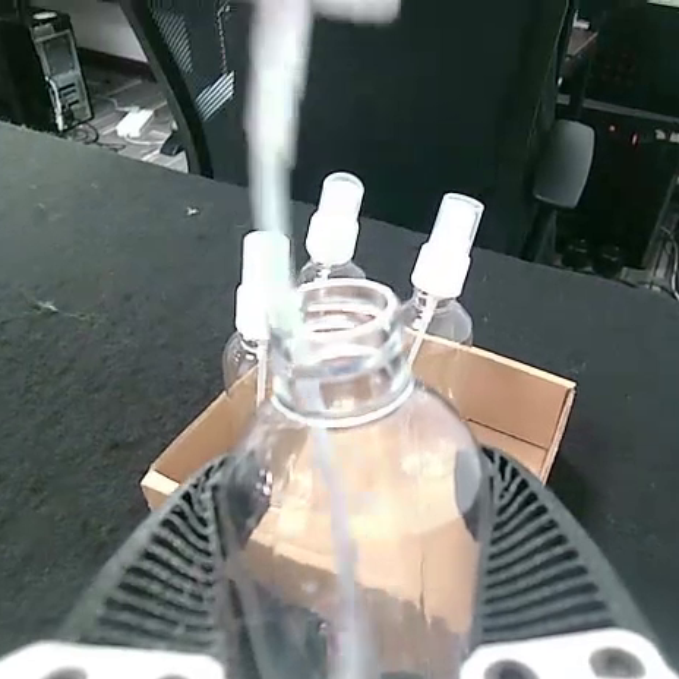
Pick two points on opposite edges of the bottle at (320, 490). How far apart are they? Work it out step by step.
True size ≈ 4.4 cm
Edges: (221, 490), (489, 490)
Size in the image = 489 - 221 = 268 px
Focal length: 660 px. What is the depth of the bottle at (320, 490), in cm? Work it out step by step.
Distance = focal length × true size / size in the image = 660 × 4.4 / 268 = 10.8 cm
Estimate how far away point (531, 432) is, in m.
0.358
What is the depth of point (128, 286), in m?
0.442
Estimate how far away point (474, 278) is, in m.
0.463
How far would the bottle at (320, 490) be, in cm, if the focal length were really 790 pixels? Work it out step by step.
Distance = focal length × true size / size in the image = 790 × 4.4 / 268 = 13.0 cm
